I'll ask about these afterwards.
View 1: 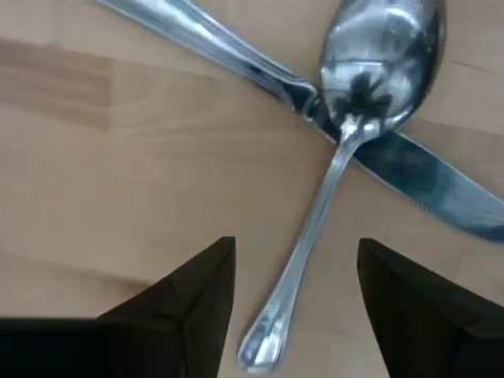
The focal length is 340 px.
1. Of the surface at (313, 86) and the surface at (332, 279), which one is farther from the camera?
The surface at (332, 279) is further.
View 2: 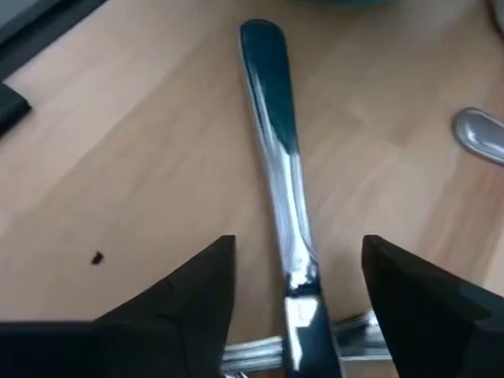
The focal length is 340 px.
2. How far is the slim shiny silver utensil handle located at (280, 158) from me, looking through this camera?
Close to 0.105 meters.
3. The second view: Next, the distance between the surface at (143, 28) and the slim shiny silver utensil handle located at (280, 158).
About 0.072 meters apart.
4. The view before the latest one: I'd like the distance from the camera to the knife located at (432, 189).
Approximately 0.128 meters.
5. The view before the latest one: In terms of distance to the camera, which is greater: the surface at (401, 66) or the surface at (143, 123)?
It would be the surface at (143, 123).
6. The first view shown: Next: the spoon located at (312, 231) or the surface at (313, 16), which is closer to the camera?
I'd say the surface at (313, 16).
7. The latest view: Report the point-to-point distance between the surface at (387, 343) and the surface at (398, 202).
Straight line: 0.046 meters.
